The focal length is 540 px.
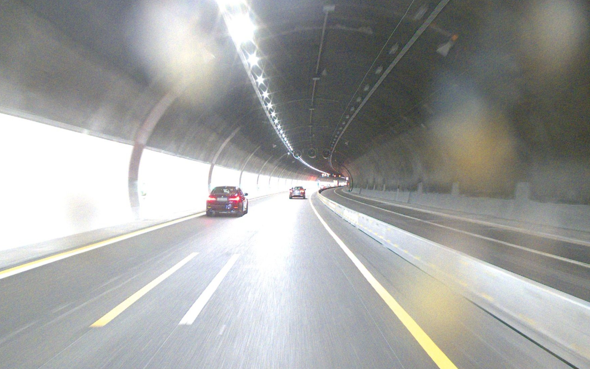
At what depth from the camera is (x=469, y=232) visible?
60.0 ft

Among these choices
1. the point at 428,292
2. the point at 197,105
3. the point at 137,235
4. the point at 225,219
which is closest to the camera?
the point at 428,292

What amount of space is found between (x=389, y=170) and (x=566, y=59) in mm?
42367

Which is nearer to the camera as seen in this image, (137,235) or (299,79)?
(137,235)

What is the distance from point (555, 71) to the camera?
17.7 m

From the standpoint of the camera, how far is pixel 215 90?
28232 millimetres

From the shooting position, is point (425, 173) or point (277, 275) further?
point (425, 173)

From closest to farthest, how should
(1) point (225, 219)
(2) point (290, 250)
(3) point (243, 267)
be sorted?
(3) point (243, 267) → (2) point (290, 250) → (1) point (225, 219)

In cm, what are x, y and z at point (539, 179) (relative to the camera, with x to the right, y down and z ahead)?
(992, -18, 2203)

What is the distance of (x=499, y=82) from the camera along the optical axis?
2157cm

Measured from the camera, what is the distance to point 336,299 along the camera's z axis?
7412mm

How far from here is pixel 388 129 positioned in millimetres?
45363

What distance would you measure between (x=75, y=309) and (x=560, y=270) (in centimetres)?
833

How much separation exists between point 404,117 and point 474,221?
15.1 m

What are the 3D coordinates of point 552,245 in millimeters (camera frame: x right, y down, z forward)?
(6782, 1542, 14271)

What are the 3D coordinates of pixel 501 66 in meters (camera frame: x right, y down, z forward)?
(7.75, -4.23, 20.40)

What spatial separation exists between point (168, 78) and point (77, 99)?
19.5 feet

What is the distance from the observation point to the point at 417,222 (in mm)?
23349

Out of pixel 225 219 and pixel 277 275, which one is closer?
pixel 277 275

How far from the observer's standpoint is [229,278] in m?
9.16

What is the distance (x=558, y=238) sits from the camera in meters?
16.3

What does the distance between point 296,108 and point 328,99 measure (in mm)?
5328

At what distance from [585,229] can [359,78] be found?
1845 cm
